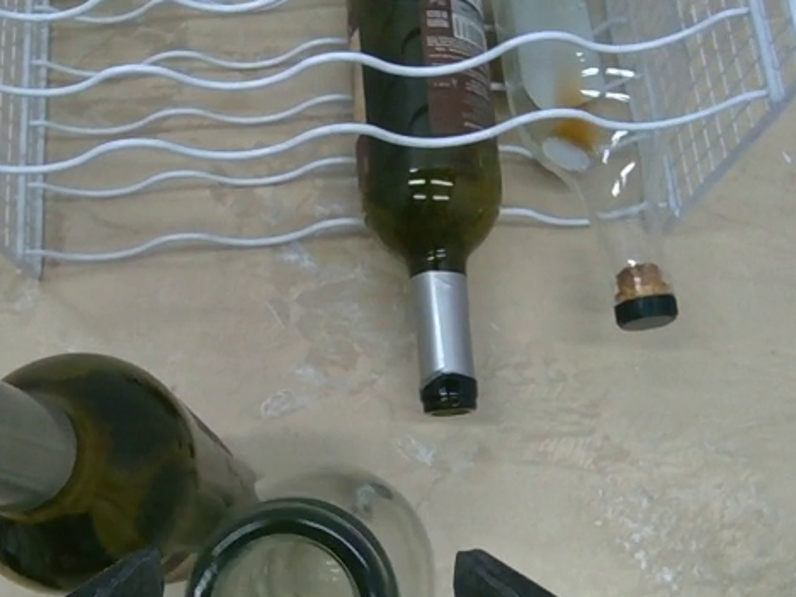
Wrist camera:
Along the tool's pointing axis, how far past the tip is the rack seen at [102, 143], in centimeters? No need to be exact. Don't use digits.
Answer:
Thirty-five centimetres
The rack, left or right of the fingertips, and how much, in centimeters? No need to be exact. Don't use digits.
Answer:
Left: thirteen centimetres
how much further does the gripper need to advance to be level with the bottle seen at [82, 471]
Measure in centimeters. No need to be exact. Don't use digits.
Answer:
Four centimetres
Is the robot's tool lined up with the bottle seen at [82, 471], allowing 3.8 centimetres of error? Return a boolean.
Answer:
False
